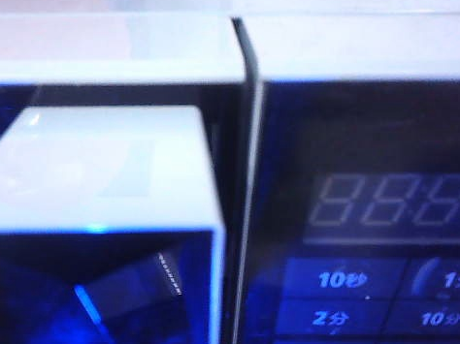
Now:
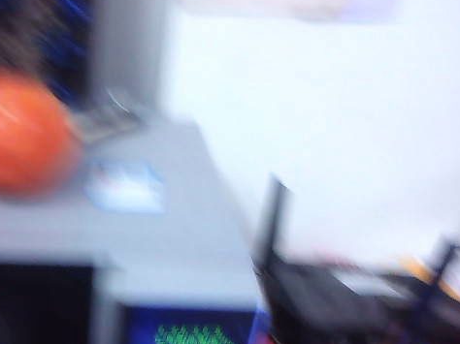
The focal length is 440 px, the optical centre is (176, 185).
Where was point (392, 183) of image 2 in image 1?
out of view
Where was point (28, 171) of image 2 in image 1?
out of view
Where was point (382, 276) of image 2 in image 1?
out of view
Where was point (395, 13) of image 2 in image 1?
out of view
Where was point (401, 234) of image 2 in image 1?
out of view
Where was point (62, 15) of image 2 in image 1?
out of view
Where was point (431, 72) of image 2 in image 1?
out of view
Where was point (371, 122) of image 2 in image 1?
out of view
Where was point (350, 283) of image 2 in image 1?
out of view
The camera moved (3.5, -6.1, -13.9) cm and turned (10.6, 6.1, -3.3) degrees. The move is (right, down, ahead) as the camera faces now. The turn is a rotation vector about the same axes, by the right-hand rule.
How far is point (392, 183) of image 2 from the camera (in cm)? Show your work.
In image 1: out of view, so can't triangulate
Estimated depth ≈ 70.2 cm
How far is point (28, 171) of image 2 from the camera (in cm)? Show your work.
In image 1: out of view, so can't triangulate
Estimated depth ≈ 26.6 cm
